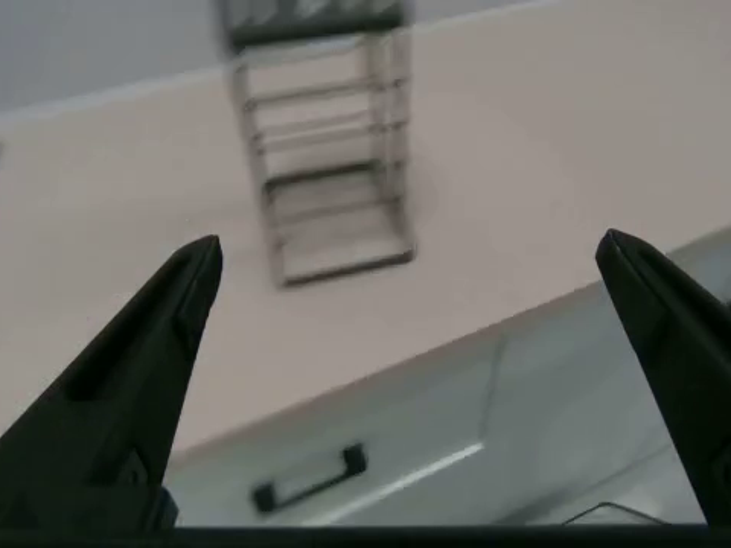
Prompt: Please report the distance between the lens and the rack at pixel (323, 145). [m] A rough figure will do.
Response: Approximately 0.51 m

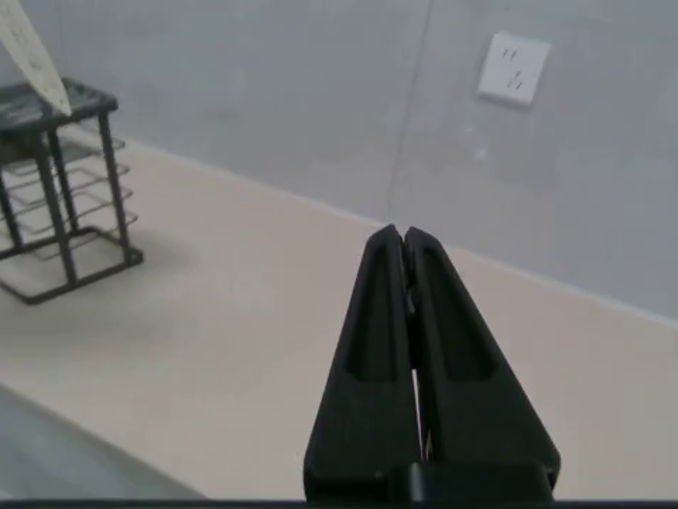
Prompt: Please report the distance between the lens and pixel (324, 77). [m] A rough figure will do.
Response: Approximately 0.82 m

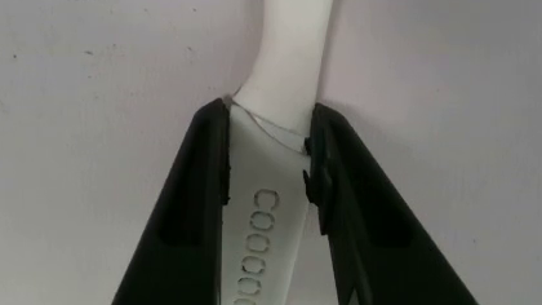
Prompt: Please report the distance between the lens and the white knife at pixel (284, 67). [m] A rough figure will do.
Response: Approximately 0.11 m

